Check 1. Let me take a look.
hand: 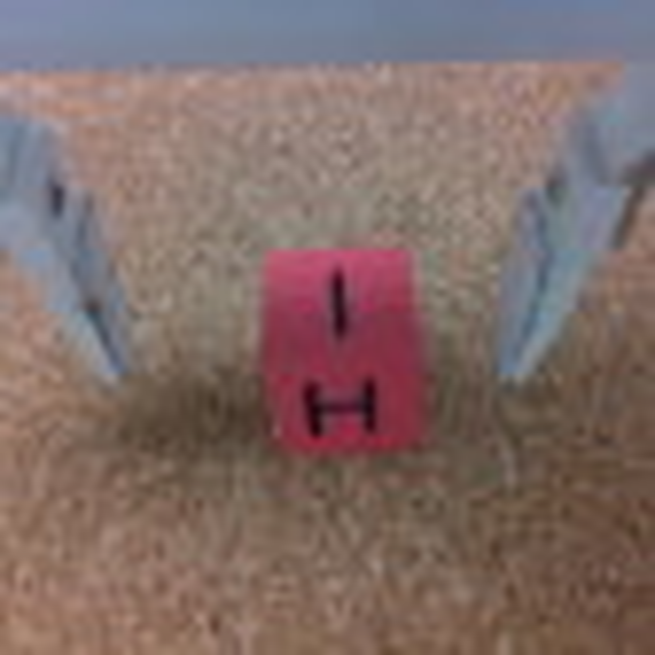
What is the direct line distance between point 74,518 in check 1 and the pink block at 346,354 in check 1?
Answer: About 80 mm, straight-line.
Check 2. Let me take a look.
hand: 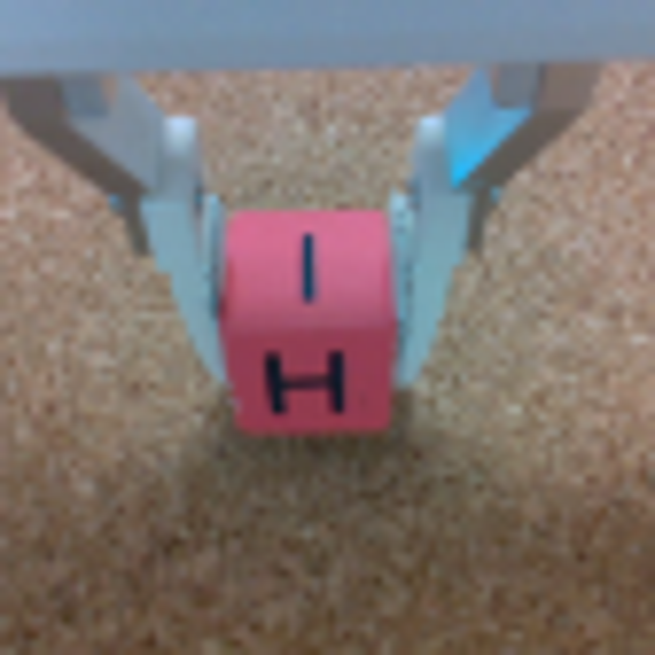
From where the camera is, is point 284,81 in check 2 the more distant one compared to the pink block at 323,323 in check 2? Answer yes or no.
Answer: Yes
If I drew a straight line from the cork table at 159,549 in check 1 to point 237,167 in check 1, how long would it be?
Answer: They're about 138 mm apart.
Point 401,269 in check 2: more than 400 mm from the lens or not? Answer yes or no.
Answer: No
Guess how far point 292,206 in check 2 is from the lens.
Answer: I'd say 244 mm.
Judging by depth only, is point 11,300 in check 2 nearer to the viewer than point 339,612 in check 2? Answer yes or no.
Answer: No
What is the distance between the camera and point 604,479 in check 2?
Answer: Looks like 194 mm.
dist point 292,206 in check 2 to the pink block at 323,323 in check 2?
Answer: Roughly 88 mm in a straight line.
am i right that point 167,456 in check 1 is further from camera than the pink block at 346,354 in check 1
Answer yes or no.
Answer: Yes
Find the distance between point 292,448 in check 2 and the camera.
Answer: Around 196 mm.
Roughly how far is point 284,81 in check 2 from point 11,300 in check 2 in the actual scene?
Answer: Roughly 118 mm in a straight line.
